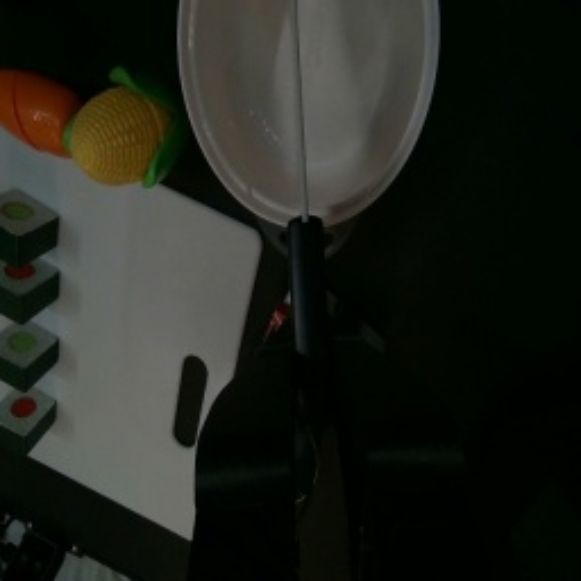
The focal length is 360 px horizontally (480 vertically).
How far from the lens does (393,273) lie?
234mm

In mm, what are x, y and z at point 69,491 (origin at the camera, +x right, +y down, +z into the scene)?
(-242, 165, 382)

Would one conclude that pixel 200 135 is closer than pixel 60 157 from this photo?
Yes

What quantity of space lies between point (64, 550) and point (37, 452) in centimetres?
11.5

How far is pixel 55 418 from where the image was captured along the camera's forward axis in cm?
34.1

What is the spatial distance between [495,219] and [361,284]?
0.280 ft

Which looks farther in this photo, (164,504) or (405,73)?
(164,504)

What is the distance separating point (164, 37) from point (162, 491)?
301 millimetres

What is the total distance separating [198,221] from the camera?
0.25 meters

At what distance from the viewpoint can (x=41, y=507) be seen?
40.2cm

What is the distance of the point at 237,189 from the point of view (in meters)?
0.18

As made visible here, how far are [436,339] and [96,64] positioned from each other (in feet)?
0.87

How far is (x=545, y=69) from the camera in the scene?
0.604 ft

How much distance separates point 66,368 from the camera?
31.9 centimetres

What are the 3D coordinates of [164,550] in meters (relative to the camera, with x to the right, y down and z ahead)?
(-0.138, 0.212, 0.382)

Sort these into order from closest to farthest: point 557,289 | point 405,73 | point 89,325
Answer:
point 405,73, point 557,289, point 89,325

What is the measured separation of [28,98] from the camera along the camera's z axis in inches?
8.46

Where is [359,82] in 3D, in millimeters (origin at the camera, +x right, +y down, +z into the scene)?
(36, -83, 192)

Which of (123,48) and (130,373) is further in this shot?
(130,373)

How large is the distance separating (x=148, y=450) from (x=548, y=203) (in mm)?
347

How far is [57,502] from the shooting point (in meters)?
0.39

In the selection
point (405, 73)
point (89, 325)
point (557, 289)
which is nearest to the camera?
point (405, 73)

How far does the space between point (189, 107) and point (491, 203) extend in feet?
0.57
